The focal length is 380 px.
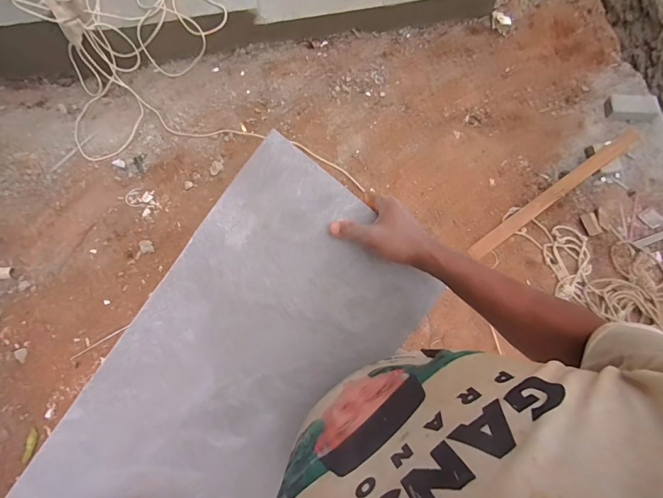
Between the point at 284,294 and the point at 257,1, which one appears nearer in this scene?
the point at 284,294

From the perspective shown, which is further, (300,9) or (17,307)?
(300,9)

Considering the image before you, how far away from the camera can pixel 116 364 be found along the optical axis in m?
0.462

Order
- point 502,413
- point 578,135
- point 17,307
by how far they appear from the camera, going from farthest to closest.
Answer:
point 578,135 → point 17,307 → point 502,413

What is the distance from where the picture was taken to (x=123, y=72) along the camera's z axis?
1855 millimetres

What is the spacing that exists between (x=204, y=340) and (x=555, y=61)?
90.63 inches

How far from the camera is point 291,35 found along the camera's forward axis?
1.935 meters

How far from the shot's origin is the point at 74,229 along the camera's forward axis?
62.77 inches

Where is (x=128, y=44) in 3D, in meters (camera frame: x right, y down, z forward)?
(-0.947, -0.951, 1.770)

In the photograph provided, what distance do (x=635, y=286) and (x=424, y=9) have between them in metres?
1.662

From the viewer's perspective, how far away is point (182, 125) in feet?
5.846

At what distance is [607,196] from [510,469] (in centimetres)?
192.2

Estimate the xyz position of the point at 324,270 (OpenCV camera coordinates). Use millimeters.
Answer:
(-9, 29, 509)

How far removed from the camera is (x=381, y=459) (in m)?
0.251

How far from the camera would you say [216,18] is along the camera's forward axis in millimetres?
1756

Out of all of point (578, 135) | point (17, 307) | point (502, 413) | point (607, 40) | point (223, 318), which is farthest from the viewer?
point (607, 40)

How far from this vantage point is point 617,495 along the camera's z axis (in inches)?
6.48

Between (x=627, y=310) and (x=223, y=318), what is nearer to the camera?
(x=223, y=318)

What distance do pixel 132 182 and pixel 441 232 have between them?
1357mm

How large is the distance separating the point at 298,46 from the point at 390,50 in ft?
1.568

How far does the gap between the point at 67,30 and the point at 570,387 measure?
211.3cm

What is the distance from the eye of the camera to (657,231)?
167.7 centimetres

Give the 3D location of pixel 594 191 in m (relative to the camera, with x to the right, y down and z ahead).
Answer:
(1.194, -0.258, 1.683)
